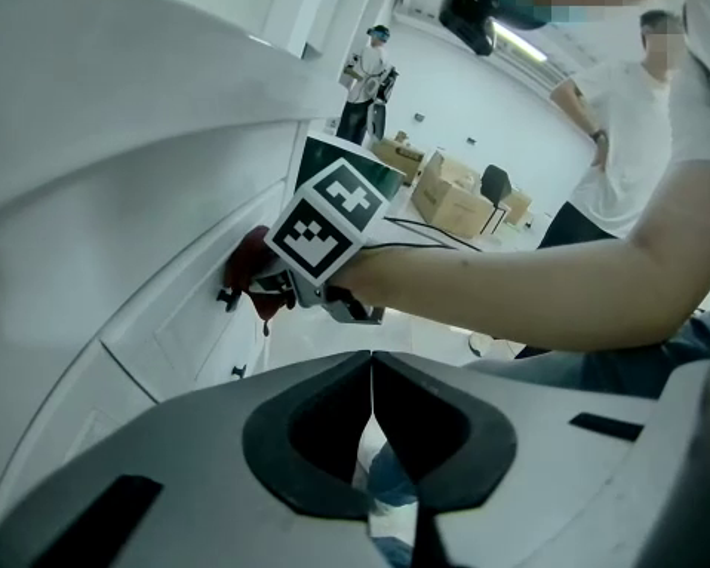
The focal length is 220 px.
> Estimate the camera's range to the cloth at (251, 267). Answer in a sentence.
The distance between the lens and the cloth at (251, 267) is 0.244 meters.
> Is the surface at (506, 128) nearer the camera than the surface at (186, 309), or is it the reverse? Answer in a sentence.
Of the surface at (506, 128) and the surface at (186, 309), the lower depth value goes to the surface at (186, 309).
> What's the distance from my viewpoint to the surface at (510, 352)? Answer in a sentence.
The distance between the lens and the surface at (510, 352) is 1.318 meters.
